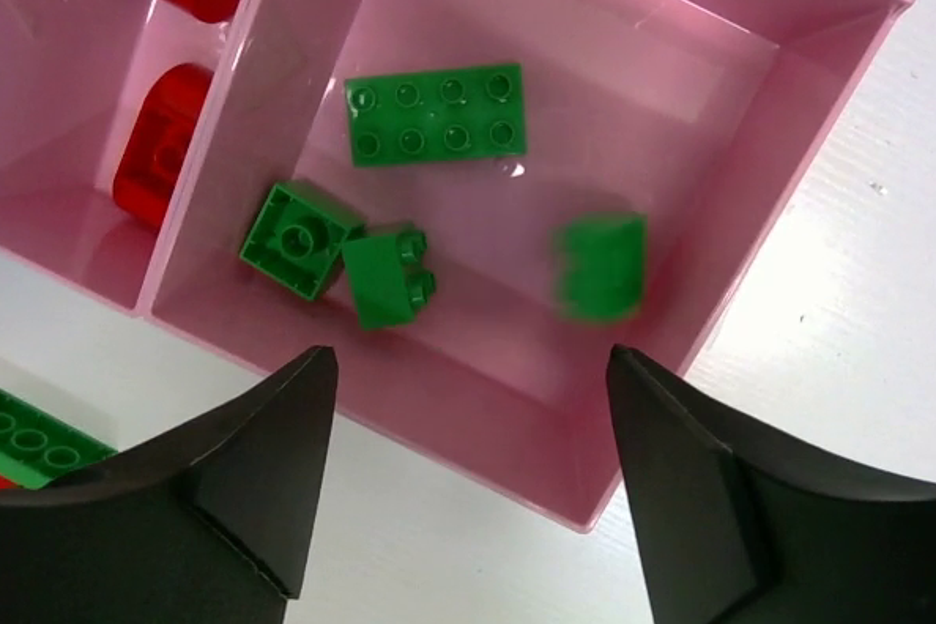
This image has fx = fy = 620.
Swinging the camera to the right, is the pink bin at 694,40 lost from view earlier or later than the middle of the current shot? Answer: Later
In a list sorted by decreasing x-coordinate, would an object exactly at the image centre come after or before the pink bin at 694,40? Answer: After
